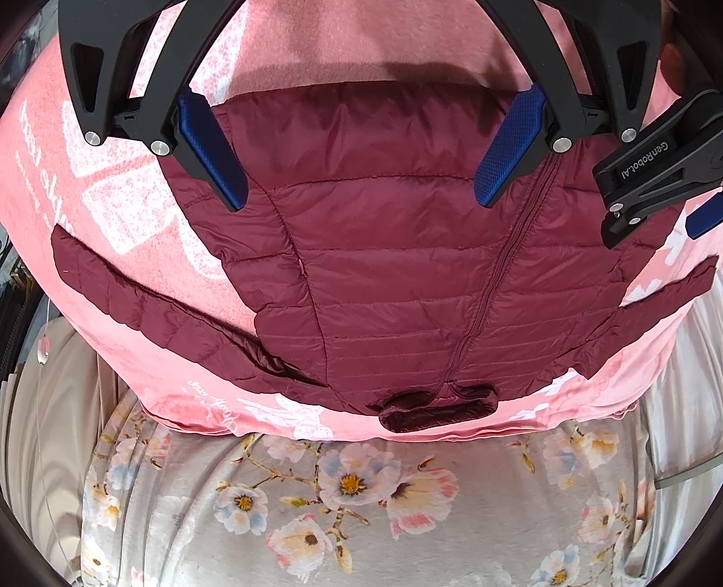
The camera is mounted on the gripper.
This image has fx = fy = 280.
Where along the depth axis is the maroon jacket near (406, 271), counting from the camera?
0.227 metres

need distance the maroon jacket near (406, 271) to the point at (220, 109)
0.181 metres

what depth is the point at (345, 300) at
0.259 metres

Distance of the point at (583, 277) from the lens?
0.230 metres

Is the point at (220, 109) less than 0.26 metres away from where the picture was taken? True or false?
true

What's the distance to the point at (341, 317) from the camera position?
0.281 metres

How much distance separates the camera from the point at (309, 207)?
0.180 metres

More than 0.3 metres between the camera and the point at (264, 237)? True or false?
false

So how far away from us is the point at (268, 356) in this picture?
0.346 metres

